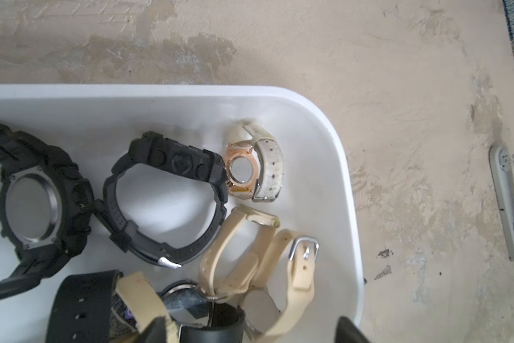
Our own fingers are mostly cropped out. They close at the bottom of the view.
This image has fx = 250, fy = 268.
sideways move to the watch at (188, 162)	left 3.4cm
the watch at (188, 162) above/below tool axis (wrist cam)	up 3.9cm
fingertip plane to the watch at (188, 162)	6.3cm
